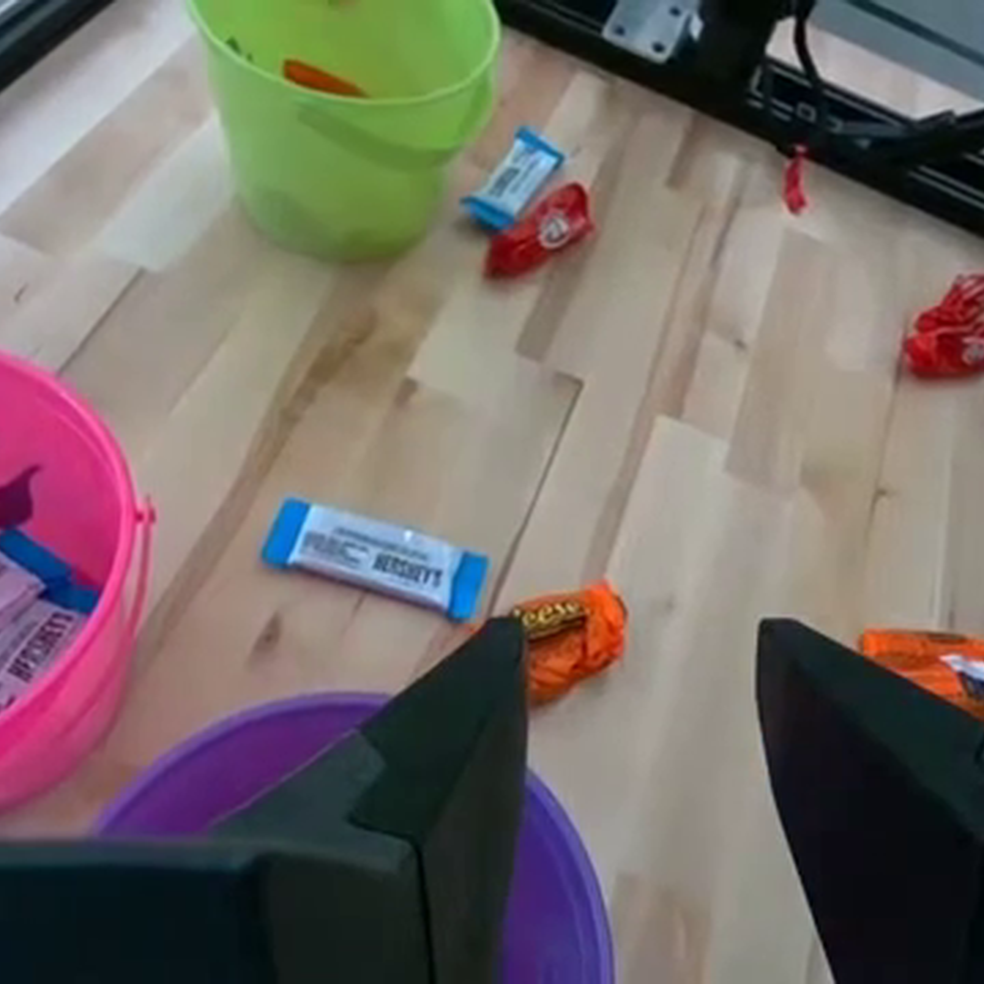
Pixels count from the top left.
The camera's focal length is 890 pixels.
Input: Does hugging the right side of the frame give more or less clearance from the purple cup than hugging the left side?
Output: more
Input: If the purple cup is dragged toward the red candy seen at (x=553, y=228), which side of the purple cup trails, right or left?
Output: left
Input: For a time-of-flight sensor at the lens, would the purple cup or the red candy seen at (x=553, y=228) return its echo earlier? Answer the red candy seen at (x=553, y=228) or the purple cup.
Output: the purple cup
Input: Suppose the image is a map with north at the top. Is the red candy seen at (x=553, y=228) north of the purple cup?
Output: yes
